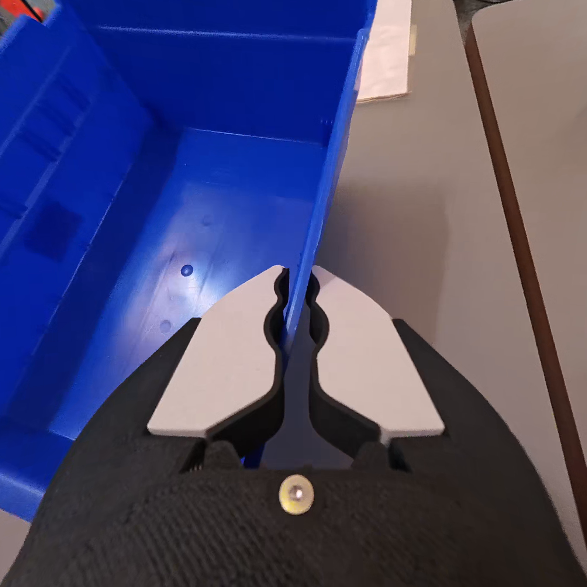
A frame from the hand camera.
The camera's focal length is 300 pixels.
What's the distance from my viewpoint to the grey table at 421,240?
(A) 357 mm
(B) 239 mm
B
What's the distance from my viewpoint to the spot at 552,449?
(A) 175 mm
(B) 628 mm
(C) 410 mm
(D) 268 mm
A
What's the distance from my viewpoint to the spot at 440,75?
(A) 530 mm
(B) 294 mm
B
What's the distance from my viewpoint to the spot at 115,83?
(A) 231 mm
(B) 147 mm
A
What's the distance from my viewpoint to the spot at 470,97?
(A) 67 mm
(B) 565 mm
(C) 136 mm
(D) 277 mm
D
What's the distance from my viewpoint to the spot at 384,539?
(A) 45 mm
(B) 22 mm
A
